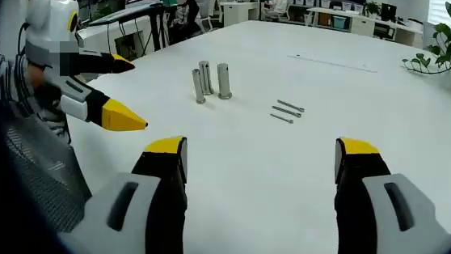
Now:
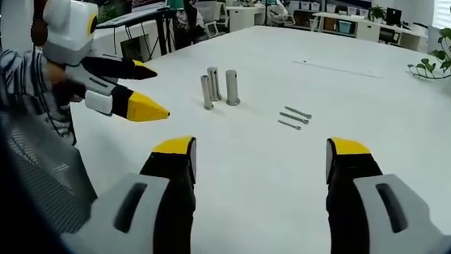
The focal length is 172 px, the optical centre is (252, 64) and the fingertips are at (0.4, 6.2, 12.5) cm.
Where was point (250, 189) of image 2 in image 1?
[243, 184]
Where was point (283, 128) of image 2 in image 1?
[276, 122]
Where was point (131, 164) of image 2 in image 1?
[123, 163]
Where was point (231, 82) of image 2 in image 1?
[223, 76]
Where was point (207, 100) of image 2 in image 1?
[199, 94]
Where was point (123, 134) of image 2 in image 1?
[112, 135]
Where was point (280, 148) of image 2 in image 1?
[273, 142]
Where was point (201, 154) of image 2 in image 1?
[193, 149]
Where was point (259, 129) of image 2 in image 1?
[251, 122]
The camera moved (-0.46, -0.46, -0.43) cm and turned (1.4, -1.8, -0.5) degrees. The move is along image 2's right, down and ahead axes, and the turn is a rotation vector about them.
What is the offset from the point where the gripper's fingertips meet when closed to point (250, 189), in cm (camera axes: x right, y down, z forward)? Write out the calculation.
In image 1: (243, 184)
Lens distortion: too large to triangulate
Estimated depth ≈ 15.3 cm
Right of the camera ≈ -0.2 cm
Down from the camera ≈ 13.9 cm
From the fingertips = (right, down, depth) − fingertips = (-0.2, 13.9, 15.3) − (0.4, 6.2, 12.5) = (-0.6, 7.7, 2.8) cm
Would the fingertips close on that exact spot? no
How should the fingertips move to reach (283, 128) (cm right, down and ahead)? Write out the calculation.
In image 1: (276, 122)
Lens distortion: small
With the camera's turn undone = (276, 122) rotated by (-1.4, 1.8, 0.5) degrees = (281, 127)
Parallax in x = 281 − 283 = -2 px, too small to triangulate
Estimated depth ≈ 25.2 cm
Right of the camera ≈ 4.9 cm
Down from the camera ≈ 10.0 cm
From the fingertips = (right, down, depth) − fingertips = (4.9, 10.0, 25.2) − (0.4, 6.2, 12.5) = (4.5, 3.8, 12.7) cm
Would the fingertips close on that exact spot? no
